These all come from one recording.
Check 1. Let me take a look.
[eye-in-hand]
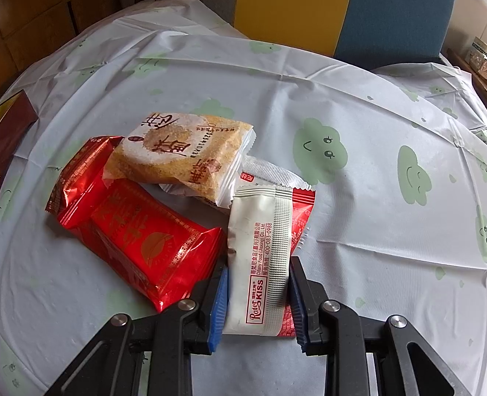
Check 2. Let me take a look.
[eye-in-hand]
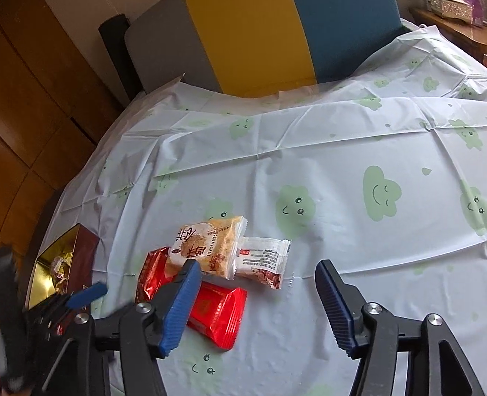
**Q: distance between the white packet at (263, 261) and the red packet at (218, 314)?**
Around 2.6 inches.

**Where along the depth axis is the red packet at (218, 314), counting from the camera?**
Around 7.5 inches.

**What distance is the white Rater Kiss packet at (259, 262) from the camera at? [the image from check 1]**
Around 4.1 inches.

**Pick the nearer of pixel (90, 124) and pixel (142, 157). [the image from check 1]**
Pixel (142, 157).

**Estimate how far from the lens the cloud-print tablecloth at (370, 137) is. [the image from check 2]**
Around 10.0 inches.

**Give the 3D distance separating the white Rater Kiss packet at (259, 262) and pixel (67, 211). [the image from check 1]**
Around 4.9 inches.

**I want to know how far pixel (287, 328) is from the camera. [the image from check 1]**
Around 4.0 inches.

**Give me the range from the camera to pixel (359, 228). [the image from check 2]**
Around 7.8 inches.

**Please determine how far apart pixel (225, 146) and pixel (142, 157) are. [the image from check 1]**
Around 1.9 inches.

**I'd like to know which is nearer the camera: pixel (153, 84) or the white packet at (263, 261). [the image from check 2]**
The white packet at (263, 261).

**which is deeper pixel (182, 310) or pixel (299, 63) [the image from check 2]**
Pixel (299, 63).

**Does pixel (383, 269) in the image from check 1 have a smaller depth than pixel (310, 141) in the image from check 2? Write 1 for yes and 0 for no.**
1

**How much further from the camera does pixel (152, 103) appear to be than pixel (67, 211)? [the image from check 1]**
Around 2.9 inches.

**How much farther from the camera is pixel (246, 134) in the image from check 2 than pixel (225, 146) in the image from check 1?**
8.6 inches.

